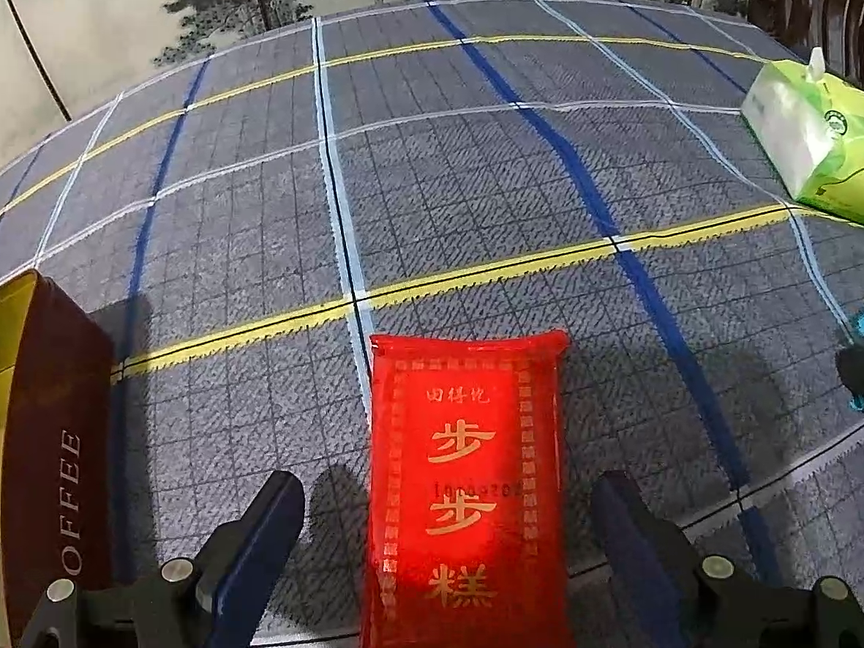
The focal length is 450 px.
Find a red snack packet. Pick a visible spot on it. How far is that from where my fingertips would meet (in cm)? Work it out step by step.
Where the fingertips would meet: at (449, 474), depth ≈ 13.1 cm
Red snack packet: at (465, 558), depth ≈ 10.5 cm
Ahead = object depth − fingertip depth = 10.5 − 13.1 = -2.6 cm
Right of the fingertips ≈ 0.4 cm
Down from the fingertips ≈ 1.6 cm
Total distance = √(ahead² + right² + down²) = √((-2.6)² + 0.4² + 1.6²) = 3.1 cm
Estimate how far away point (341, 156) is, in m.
0.20
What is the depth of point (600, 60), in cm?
25.5
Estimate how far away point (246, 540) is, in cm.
8.1
